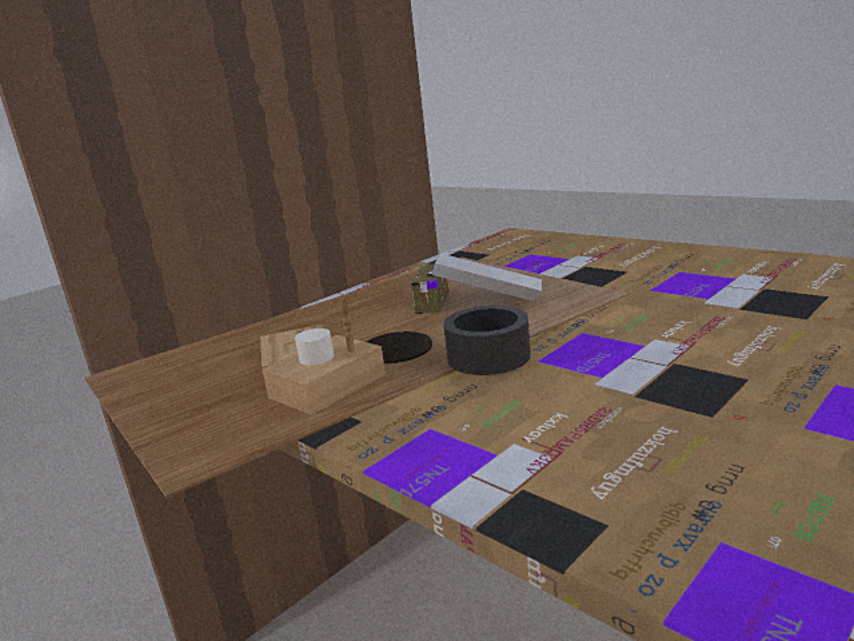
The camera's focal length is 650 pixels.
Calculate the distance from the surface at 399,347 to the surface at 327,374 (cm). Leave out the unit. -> 15.0
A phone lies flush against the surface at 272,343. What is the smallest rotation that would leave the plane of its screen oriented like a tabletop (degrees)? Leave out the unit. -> 0
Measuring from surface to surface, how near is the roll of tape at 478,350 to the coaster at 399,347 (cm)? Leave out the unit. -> 3.2
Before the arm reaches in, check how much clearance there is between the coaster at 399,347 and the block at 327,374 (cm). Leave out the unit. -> 1.6
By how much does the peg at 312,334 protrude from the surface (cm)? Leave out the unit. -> 2.9
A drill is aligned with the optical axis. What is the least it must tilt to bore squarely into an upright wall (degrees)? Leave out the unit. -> 20
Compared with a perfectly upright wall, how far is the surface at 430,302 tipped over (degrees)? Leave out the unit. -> 0
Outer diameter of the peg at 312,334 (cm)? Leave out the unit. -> 4.0
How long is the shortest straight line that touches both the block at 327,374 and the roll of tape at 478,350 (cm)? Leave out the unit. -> 7.6
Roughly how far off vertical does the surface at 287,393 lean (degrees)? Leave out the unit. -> 0
